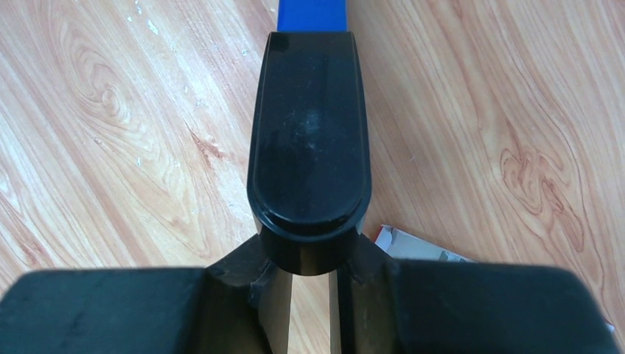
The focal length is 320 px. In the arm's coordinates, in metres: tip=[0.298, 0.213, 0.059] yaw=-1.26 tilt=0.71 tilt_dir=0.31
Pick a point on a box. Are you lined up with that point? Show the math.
Box: at (419, 247)
Where the gripper would land if lowered vertically: (300, 192)
Offset right in the image ≈ 0.072 m
Offset up in the image ≈ -0.033 m
Image right, in the arm's axes = (cos(yaw), sin(yaw)) = (cos(-1.26), sin(-1.26)) = (0.306, -0.952)
Image up, in the arm's axes = (-sin(yaw), cos(yaw)) = (0.952, 0.306)
Move = offset right × image right + offset up × image up = 0.072 × (0.306, -0.952) + (-0.033) × (0.952, 0.306) = (-0.009, -0.079) m
New position = tip + move = (0.298, 0.213) + (-0.009, -0.079) = (0.289, 0.134) m
Length of the move = √((-0.009)² + (-0.079)²) = 0.080 m
Lined up (within 0.02 m)? 0.080 ≥ 0.02, so no
